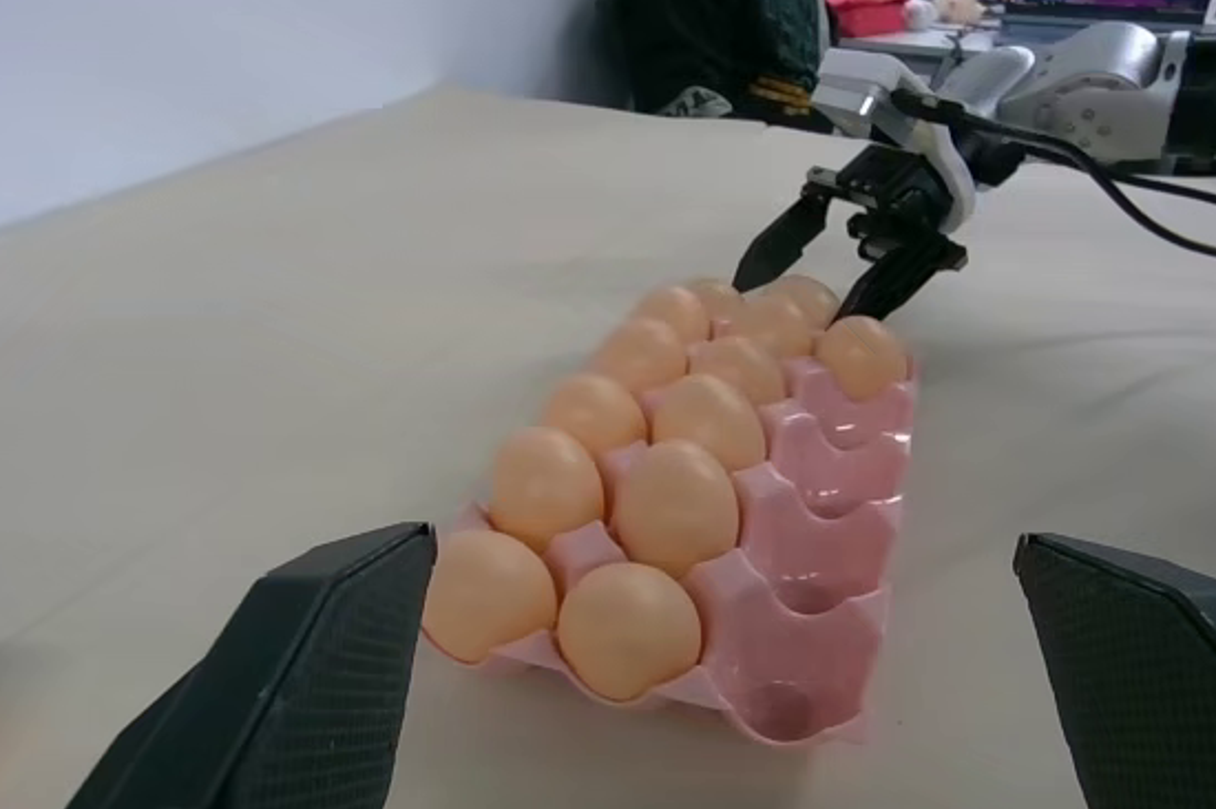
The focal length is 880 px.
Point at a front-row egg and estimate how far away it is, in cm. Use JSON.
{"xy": [677, 507], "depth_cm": 26.4}
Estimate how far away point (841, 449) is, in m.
0.31
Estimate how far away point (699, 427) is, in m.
0.30
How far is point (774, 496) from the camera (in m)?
0.28
